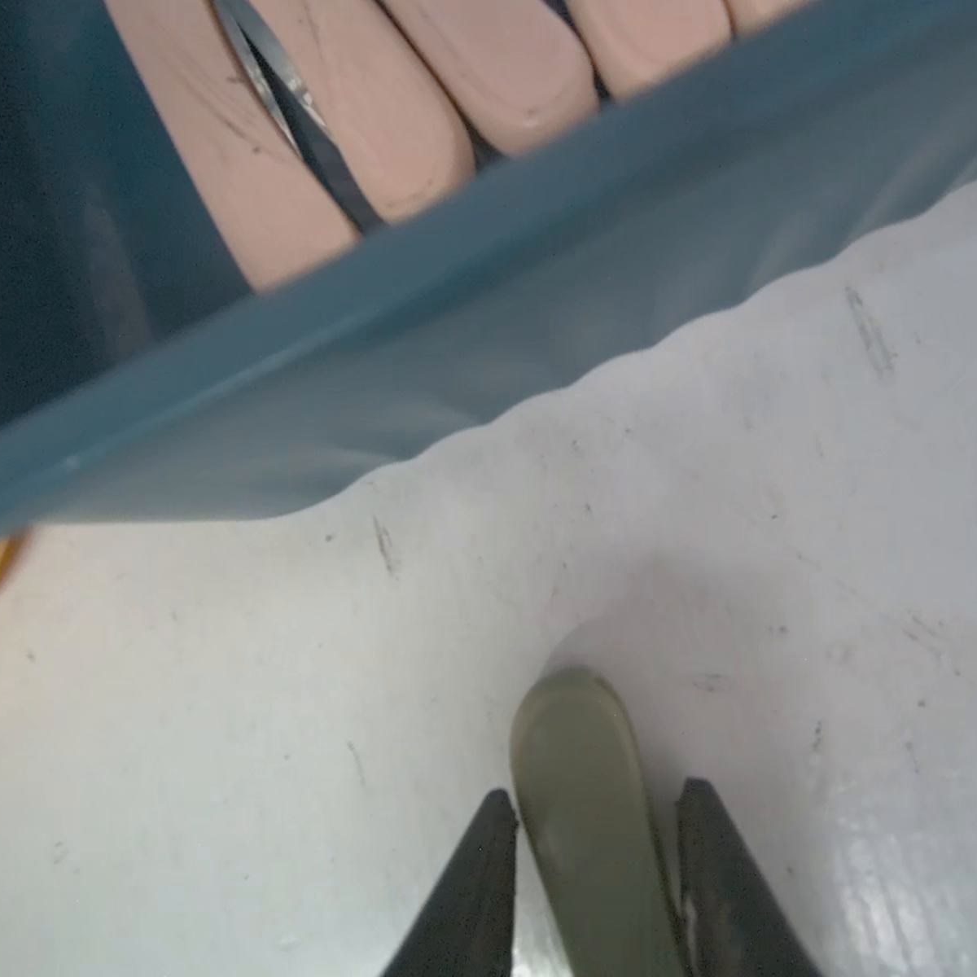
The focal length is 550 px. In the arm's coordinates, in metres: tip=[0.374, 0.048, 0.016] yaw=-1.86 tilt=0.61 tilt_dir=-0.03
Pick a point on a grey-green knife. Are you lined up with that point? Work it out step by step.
Grey-green knife: at (575, 727)
Going straight down, the gripper lands at: (567, 816)
Error right in the picture: about 0.002 m
Error up in the picture: about 0.015 m
Picture right, in the arm's axes = (cos(yaw), sin(yaw)) = (cos(-1.86), sin(-1.86)) = (-0.285, -0.958)
Picture up, in the arm's axes = (-sin(yaw), cos(yaw)) = (0.958, -0.285)
Move = error right * picture right + error up * picture up = 0.002 * (-0.285, -0.958) + 0.015 * (0.958, -0.285) = (0.014, -0.006) m
New position = tip + move = (0.374, 0.048) + (0.014, -0.006) = (0.388, 0.042) m
Distance to move = sqrt(0.014^2 + (-0.006)^2) = 0.015 m
Lined up (within 0.02 m)? 0.015 < 0.02, so yes
